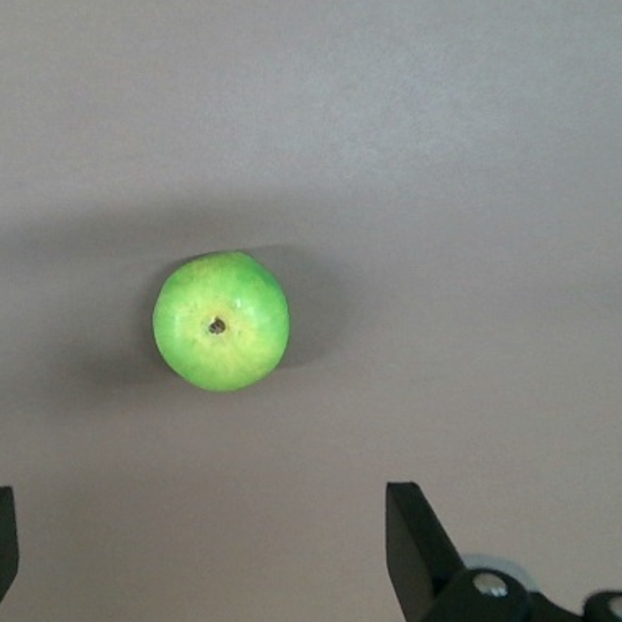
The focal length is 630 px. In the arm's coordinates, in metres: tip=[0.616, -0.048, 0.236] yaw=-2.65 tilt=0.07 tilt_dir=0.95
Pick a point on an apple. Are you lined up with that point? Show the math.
Apple: pixel (223, 309)
Spot straight below the gripper: (238, 332)
Error right in the image ~ -0.007 m
Error up in the image ~ 0.012 m
Image right, in the arm's axes = (cos(yaw), sin(yaw)) = (cos(-2.65), sin(-2.65)) = (-0.882, -0.472)
Image up, in the arm's axes = (-sin(yaw), cos(yaw)) = (0.472, -0.882)
Move = error right * image right + error up * image up = -0.007 * (-0.882, -0.472) + 0.012 * (0.472, -0.882) = (0.012, -0.007) m
Goal = tip + move = (0.616, -0.048) + (0.012, -0.007) = (0.628, -0.055) m
Length of the move = sqrt(0.012**2 + (-0.007)**2) = 0.014 m
Lined up (within 0.02 m)? 0.014 < 0.02, so yes
